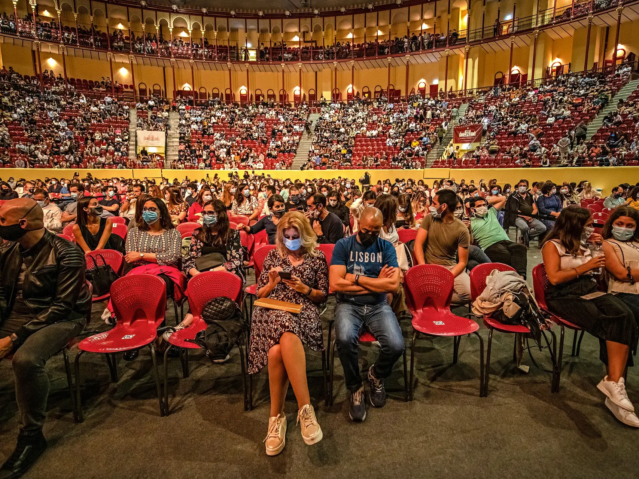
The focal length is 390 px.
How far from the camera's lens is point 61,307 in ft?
9.49

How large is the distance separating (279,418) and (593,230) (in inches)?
132

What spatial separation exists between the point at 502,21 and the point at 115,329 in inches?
1191

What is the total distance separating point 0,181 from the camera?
15700 millimetres

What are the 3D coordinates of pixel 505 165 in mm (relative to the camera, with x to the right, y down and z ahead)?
(8318, -3309, 17145)

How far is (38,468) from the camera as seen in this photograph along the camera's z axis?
8.26 ft

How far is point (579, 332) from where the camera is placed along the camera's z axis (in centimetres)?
436

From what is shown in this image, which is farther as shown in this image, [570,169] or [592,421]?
[570,169]

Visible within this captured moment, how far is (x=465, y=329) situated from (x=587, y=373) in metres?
1.39

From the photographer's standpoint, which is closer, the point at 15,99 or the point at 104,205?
the point at 104,205

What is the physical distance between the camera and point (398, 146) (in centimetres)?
2285

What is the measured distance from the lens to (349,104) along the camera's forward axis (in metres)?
28.5

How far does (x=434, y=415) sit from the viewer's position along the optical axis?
299 cm

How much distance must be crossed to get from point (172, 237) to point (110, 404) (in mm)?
1815

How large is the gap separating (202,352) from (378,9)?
32085mm

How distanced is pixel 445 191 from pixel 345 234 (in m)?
2.87

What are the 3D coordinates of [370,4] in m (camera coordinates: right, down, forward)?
(3.97, -18.25, 29.91)

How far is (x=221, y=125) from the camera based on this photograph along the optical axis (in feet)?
87.5

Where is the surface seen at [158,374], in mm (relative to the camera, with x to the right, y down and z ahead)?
(-1252, 1046, 3030)

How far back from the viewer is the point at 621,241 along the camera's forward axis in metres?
3.32

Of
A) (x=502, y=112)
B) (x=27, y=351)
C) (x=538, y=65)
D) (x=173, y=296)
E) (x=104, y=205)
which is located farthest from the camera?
(x=538, y=65)

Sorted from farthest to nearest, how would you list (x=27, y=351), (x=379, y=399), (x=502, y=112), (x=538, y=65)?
(x=538, y=65)
(x=502, y=112)
(x=379, y=399)
(x=27, y=351)

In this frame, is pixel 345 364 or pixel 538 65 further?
pixel 538 65
